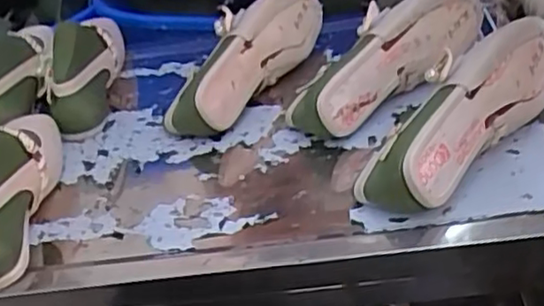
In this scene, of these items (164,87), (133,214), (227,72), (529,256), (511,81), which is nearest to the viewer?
(529,256)

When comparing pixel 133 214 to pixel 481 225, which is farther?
pixel 133 214

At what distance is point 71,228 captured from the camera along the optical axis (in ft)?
1.909

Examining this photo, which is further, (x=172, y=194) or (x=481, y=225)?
(x=172, y=194)

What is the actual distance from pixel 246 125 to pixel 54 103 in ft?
0.662

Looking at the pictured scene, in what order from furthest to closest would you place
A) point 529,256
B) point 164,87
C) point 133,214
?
point 164,87 > point 133,214 > point 529,256

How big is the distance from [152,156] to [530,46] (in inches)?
14.58

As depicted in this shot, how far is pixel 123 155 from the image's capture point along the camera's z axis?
67.5 centimetres

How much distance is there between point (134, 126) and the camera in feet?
2.374

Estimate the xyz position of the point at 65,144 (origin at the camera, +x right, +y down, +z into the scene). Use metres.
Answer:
(-0.216, -0.008, 0.711)

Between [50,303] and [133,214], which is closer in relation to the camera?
[50,303]

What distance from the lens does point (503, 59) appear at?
49.8 cm

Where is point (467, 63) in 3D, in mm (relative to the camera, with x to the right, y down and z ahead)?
(151, -69, 496)

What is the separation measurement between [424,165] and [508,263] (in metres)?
0.093

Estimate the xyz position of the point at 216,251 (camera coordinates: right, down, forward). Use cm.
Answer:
(-4.3, 7.7, 51.1)

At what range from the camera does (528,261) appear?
1.493 ft

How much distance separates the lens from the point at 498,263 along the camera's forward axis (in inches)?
17.98

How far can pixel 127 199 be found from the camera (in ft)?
1.979

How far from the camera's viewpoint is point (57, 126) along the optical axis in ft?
2.363

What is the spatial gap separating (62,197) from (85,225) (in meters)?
0.072

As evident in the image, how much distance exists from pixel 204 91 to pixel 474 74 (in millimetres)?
259

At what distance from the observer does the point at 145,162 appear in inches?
25.98

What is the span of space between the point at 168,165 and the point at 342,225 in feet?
0.695
